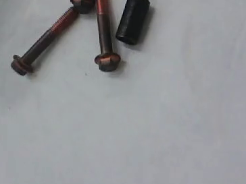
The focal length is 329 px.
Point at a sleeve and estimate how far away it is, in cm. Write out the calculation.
Position in the image: (134, 19)
Edges: (121, 16), (144, 23)
Size in the image = √((144 - 121)² + (23 - 16)²) = 24 px
Physical size ≈ 1.5 cm
Distance from the camera = focal length × physical size / size in the image = 329 × 1.5 / 24 = 20.6 cm
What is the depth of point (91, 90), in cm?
24.4
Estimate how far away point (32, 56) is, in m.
0.250
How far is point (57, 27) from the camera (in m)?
0.246
